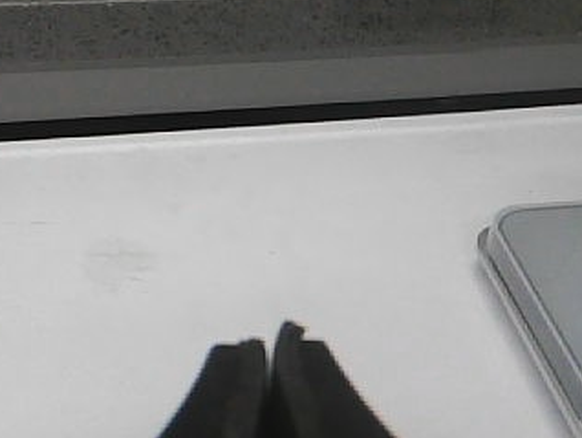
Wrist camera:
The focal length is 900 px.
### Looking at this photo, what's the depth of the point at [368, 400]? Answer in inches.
16.6 inches

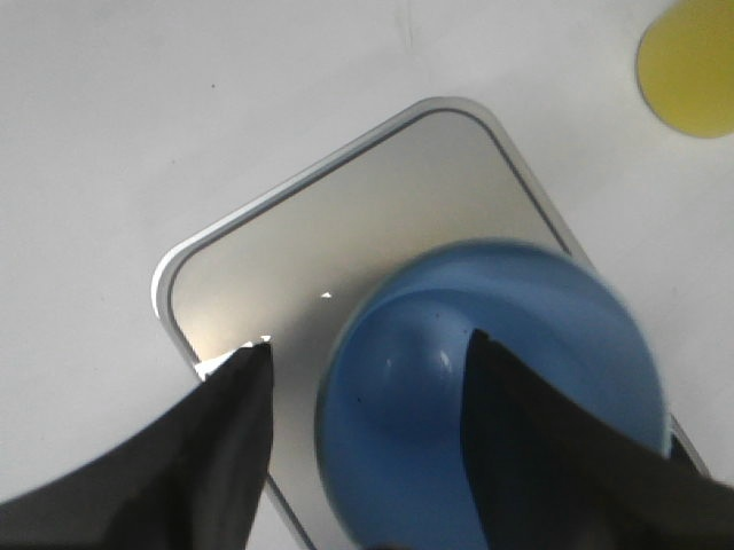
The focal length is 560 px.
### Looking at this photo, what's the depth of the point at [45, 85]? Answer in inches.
9.0 inches

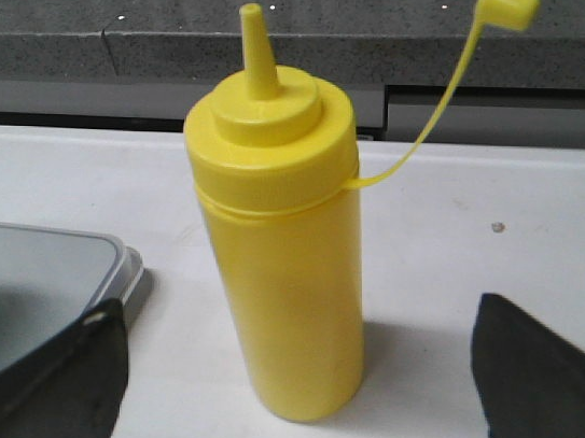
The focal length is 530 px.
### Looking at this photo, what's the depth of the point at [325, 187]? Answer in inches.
6.8 inches

